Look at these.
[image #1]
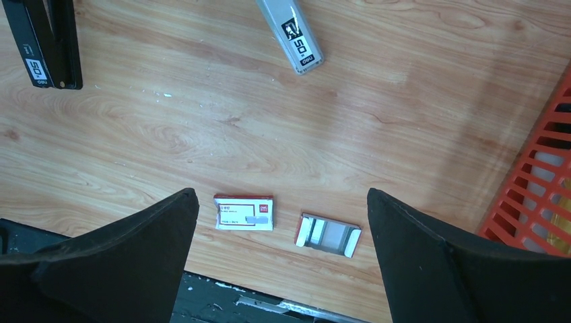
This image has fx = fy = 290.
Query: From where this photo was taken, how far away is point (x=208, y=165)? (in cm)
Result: Around 33.0 cm
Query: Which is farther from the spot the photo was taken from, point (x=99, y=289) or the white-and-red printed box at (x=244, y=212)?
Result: The white-and-red printed box at (x=244, y=212)
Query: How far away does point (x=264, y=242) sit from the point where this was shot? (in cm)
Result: Around 35.1 cm
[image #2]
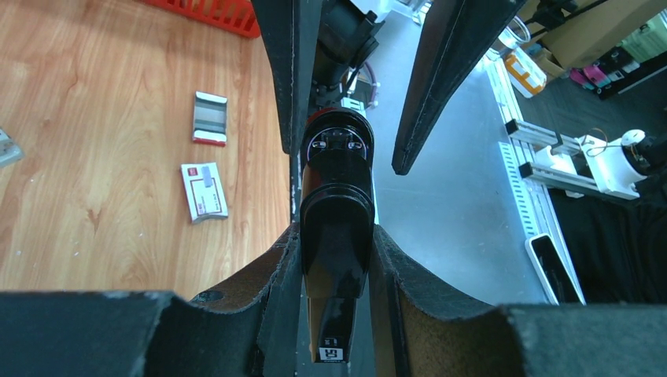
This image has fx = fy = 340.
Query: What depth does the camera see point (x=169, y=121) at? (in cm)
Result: Around 40.3 cm
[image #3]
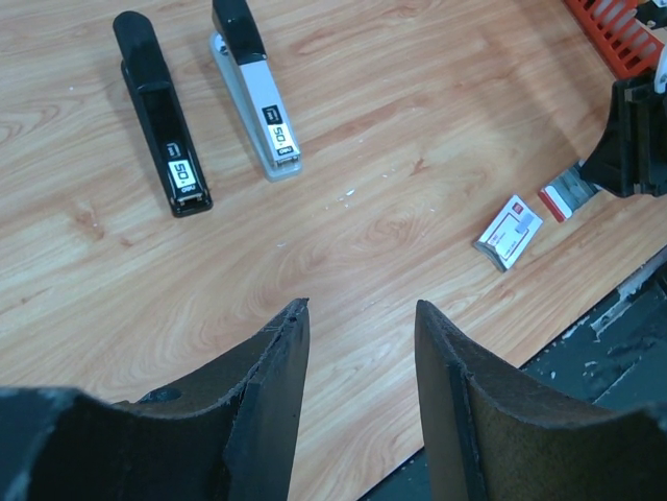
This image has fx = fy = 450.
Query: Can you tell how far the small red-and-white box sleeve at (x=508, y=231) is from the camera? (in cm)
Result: Around 41.1 cm
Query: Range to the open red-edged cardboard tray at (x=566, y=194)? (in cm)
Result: Around 44.7 cm
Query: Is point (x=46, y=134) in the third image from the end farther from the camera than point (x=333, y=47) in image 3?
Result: No
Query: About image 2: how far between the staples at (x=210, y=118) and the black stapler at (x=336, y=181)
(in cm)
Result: Around 35.6 cm
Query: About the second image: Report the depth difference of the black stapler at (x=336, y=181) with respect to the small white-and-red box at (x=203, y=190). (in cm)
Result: Around -25.6 cm
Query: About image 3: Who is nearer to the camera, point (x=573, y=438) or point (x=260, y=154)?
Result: Point (x=573, y=438)
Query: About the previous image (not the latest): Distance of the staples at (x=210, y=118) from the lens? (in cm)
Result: Around 42.7 cm
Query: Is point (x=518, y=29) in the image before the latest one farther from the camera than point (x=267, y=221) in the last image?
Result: Yes
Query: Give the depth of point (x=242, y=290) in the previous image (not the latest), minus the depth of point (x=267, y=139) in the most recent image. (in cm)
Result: -28.4 cm
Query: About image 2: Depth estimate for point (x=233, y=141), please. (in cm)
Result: Around 43.3 cm
